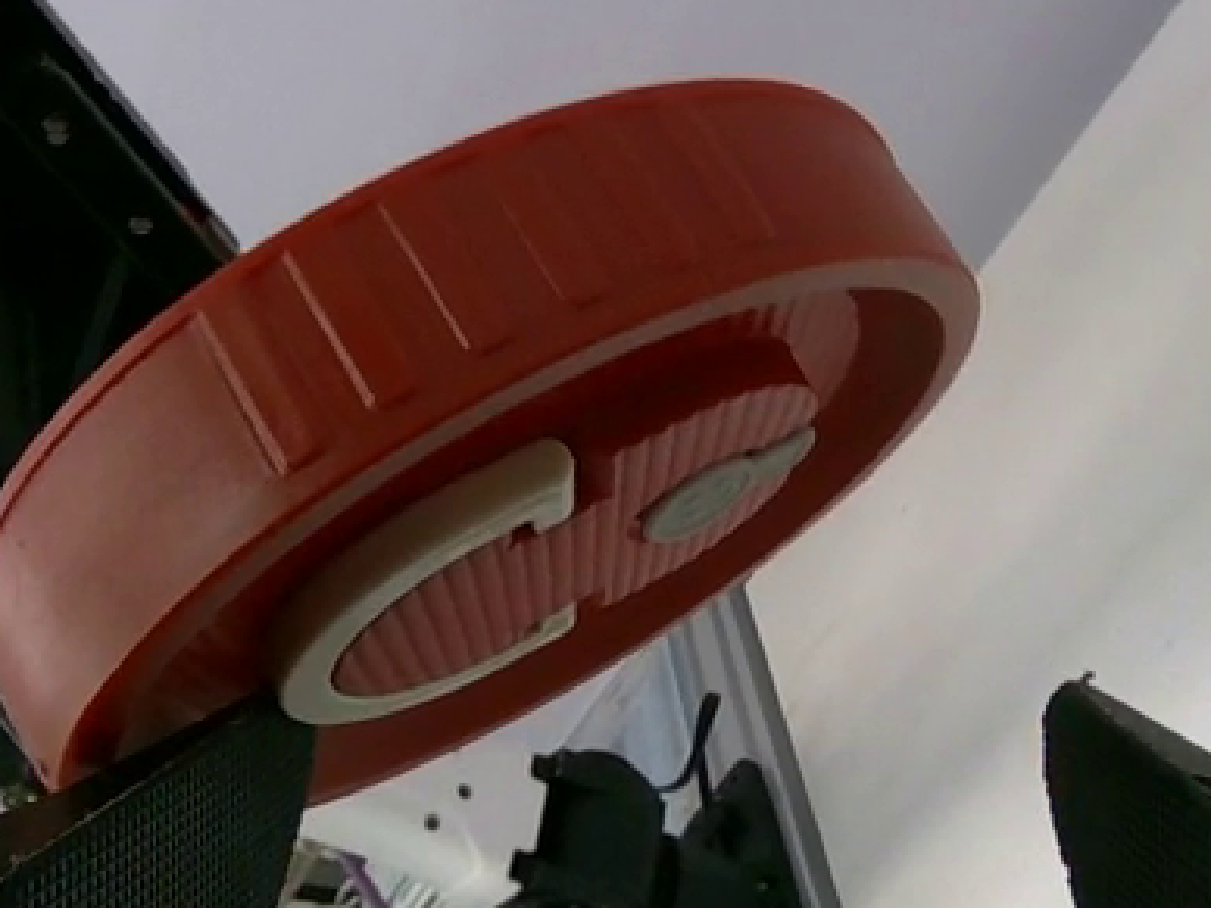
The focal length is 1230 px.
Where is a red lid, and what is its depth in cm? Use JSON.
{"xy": [510, 444], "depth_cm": 11.7}
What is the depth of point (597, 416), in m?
0.12
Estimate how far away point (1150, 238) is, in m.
0.58
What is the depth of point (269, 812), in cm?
13.2
